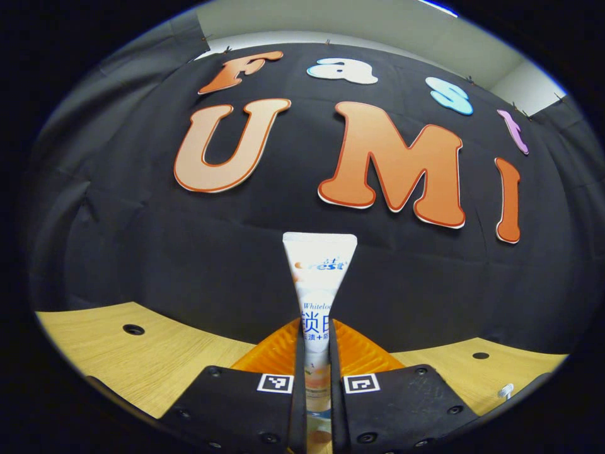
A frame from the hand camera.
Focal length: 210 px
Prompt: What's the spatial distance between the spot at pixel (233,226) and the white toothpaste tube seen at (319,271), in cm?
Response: Around 37.5 centimeters.

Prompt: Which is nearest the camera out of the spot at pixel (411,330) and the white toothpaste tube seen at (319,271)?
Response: The white toothpaste tube seen at (319,271) is closer to the camera.

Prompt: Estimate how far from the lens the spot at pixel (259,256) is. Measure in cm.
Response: Around 43.4 centimeters.

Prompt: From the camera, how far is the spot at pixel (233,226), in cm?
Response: About 44.1 centimeters.

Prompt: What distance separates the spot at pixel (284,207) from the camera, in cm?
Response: I'd estimate 43.3 centimeters.

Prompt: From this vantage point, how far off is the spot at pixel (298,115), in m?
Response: About 0.450 meters.

